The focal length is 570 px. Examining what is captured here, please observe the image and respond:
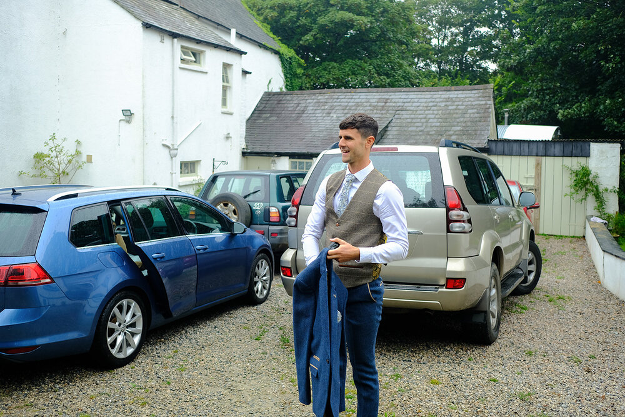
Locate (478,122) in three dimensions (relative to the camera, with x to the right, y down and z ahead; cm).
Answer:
(523, -270, 1791)

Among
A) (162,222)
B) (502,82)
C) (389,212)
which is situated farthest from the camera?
(502,82)

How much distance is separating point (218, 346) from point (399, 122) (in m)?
14.6

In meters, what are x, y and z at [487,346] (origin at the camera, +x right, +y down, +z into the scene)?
(1.79, 1.41, 5.81)

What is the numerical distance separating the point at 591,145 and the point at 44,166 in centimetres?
1495

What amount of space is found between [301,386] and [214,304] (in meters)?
3.52

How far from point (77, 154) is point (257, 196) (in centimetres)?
855

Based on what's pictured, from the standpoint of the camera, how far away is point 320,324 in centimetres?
308

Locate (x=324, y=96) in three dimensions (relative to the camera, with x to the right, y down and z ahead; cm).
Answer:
(48, -437, 2217)

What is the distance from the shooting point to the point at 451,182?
524cm

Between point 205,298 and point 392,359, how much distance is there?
7.26 ft

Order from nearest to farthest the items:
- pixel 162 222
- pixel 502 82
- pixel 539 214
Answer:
1. pixel 162 222
2. pixel 539 214
3. pixel 502 82

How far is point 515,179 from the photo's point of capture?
1631 centimetres

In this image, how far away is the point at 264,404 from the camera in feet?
14.3

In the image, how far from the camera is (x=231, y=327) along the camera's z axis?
6.45 meters

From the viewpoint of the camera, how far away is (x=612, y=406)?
14.2 ft

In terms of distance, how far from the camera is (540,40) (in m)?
24.4

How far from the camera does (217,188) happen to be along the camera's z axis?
33.8 feet

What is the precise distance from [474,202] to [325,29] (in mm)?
27810

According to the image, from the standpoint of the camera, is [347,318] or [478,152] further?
[478,152]

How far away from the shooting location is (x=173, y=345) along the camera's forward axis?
19.0 ft

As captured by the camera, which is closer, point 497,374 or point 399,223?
point 399,223

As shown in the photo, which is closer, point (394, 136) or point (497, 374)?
point (497, 374)
